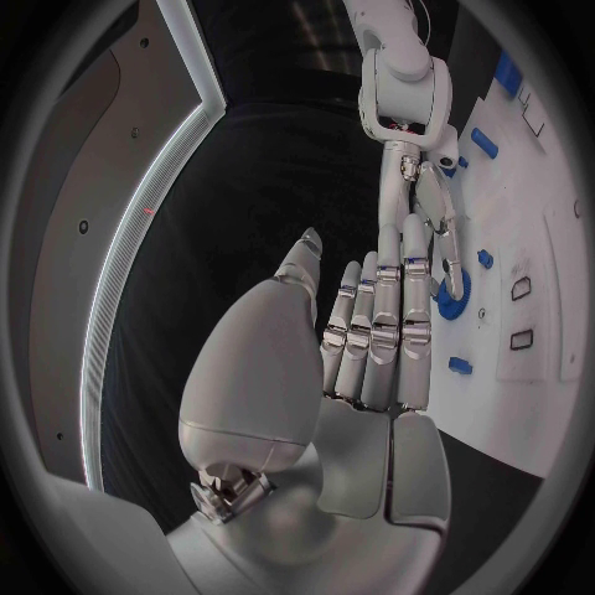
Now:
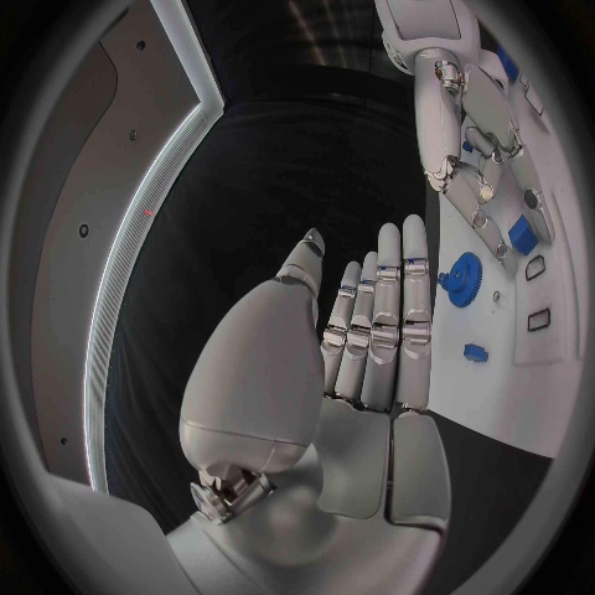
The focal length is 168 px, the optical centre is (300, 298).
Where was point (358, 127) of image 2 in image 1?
[358, 130]
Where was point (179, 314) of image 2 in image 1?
[177, 312]
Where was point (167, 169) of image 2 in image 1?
[168, 167]
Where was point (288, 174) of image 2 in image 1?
[287, 176]
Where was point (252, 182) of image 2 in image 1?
[251, 184]
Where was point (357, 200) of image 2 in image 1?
[355, 204]
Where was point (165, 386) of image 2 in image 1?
[163, 383]
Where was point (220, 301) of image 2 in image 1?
[218, 301]
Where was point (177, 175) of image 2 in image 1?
[178, 173]
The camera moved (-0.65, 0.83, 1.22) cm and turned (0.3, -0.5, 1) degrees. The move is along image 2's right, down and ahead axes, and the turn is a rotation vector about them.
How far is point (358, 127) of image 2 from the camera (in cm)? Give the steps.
In image 1: (358, 130)
Lens distortion: too large to triangulate
Estimated depth ≈ 70.3 cm
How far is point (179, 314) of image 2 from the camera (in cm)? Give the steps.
In image 1: (177, 312)
Lens distortion: too large to triangulate
Estimated depth ≈ 63.9 cm
